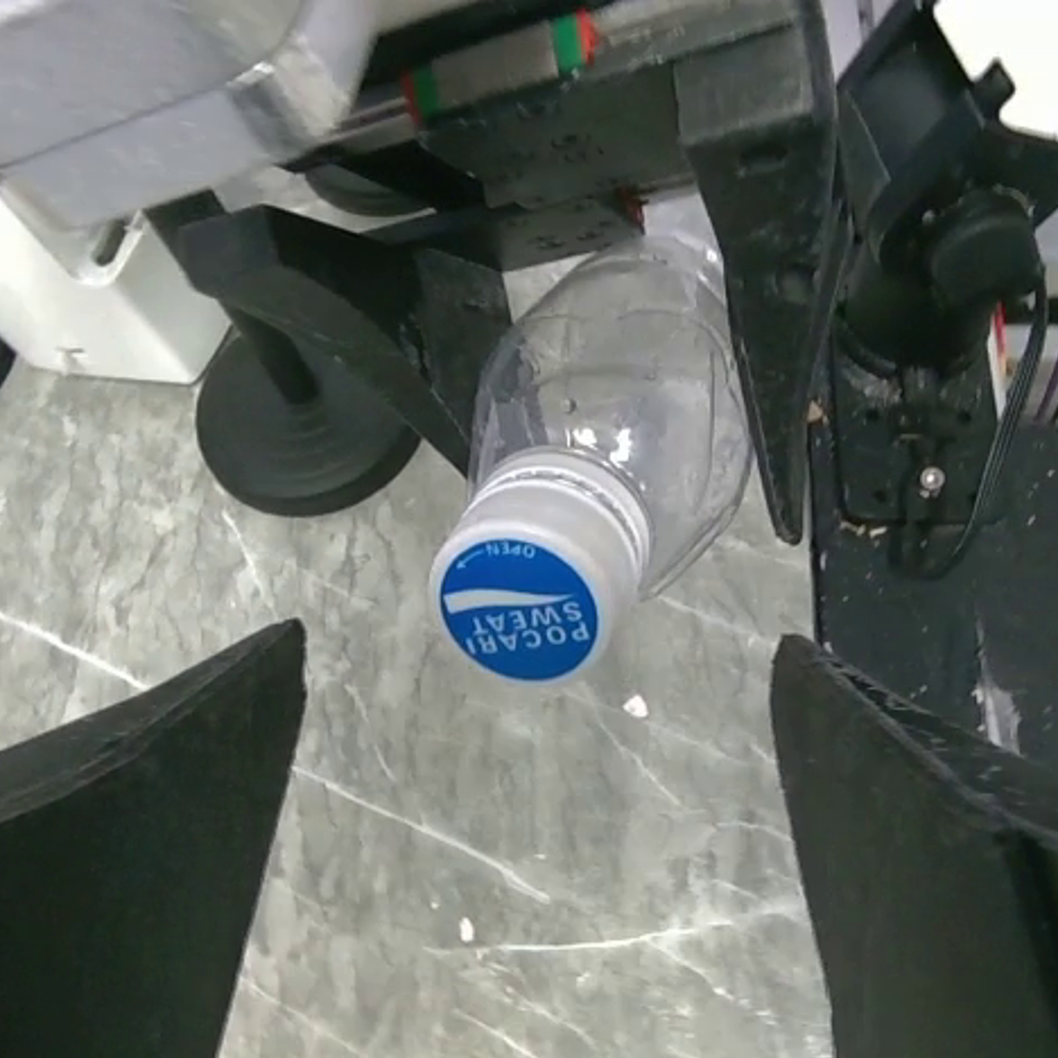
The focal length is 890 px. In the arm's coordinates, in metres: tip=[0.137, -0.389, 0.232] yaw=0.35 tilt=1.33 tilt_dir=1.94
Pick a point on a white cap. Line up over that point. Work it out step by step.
White cap: pixel (539, 570)
Spot straight below the gripper: (538, 653)
Gap right in the picture ≈ 0.002 m
Gap up in the picture ≈ 0.003 m
Picture right, in the arm's axes = (cos(yaw), sin(yaw)) = (cos(0.35), sin(0.35)) = (0.939, 0.343)
Picture up, in the arm's axes = (-sin(yaw), cos(yaw)) = (-0.343, 0.939)
Move = gap right · picture right + gap up · picture up = 0.002 · (0.939, 0.343) + 0.003 · (-0.343, 0.939) = (0.001, 0.004) m
New position = tip + move = (0.137, -0.389) + (0.001, 0.004) = (0.138, -0.385) m
Length of the move = √(0.001² + 0.004²) = 0.004 m
Already lined up (within 0.02 m)? 0.004 < 0.02, so yes
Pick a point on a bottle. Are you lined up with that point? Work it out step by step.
Bottle: pixel (609, 441)
Spot straight below the gripper: (538, 653)
Gap right in the picture ≈ 0.012 m
Gap up in the picture ≈ 0.037 m
Picture right, in the arm's axes = (cos(yaw), sin(yaw)) = (cos(0.35), sin(0.35)) = (0.939, 0.343)
Picture up, in the arm's axes = (-sin(yaw), cos(yaw)) = (-0.343, 0.939)
Move = gap right · picture right + gap up · picture up = 0.012 · (0.939, 0.343) + 0.037 · (-0.343, 0.939) = (-0.001, 0.039) m
New position = tip + move = (0.137, -0.389) + (-0.001, 0.039) = (0.136, -0.350) m
Length of the move = √((-0.001)² + 0.039²) = 0.039 m
Lined up (within 0.02 m)? 0.039 ≥ 0.02, so no
